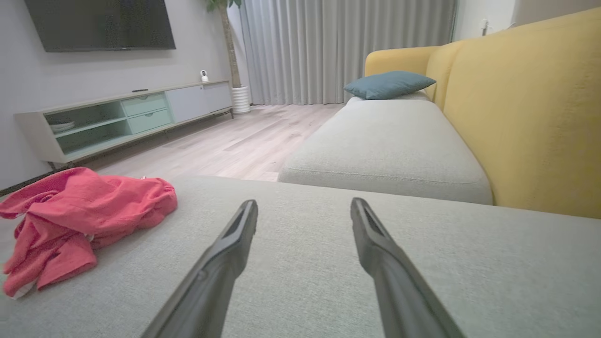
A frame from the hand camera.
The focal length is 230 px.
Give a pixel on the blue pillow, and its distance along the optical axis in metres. <388, 83>, 1.52 m
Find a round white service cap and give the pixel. I'd need a view that shows the round white service cap, and this one doesn't.
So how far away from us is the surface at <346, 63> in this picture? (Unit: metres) 3.37 m.
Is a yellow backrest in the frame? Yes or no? Yes.
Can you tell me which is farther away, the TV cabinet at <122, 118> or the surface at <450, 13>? The surface at <450, 13>.
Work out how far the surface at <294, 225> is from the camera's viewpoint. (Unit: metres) 0.35 m.
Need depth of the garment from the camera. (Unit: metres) 0.31 m.
